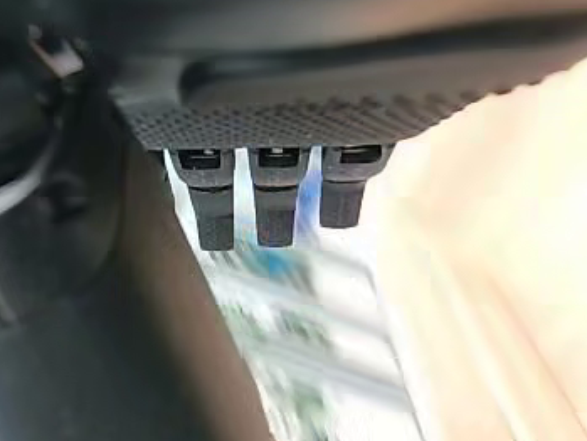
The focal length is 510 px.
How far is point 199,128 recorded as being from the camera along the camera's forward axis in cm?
8.0

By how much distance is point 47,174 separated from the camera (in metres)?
0.048

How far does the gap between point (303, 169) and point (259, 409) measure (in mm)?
79

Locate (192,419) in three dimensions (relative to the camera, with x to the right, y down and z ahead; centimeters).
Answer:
(-1.4, 2.7, 6.5)

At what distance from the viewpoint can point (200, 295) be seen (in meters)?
0.069

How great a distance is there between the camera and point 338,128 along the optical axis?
8.6 centimetres

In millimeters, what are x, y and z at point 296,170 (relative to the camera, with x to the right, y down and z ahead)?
(1, -14, 149)

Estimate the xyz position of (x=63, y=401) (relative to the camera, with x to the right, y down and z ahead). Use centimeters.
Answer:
(-2.7, 2.1, 5.4)

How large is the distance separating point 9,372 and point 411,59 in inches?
2.12

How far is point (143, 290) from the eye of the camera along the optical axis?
5.7cm

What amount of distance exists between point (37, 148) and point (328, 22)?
0.030m

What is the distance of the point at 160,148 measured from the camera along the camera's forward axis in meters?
0.090

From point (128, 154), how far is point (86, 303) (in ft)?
0.058

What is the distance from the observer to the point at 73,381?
54 mm

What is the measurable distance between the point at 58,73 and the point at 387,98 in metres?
0.038

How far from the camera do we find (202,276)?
73 mm

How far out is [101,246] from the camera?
0.052 meters
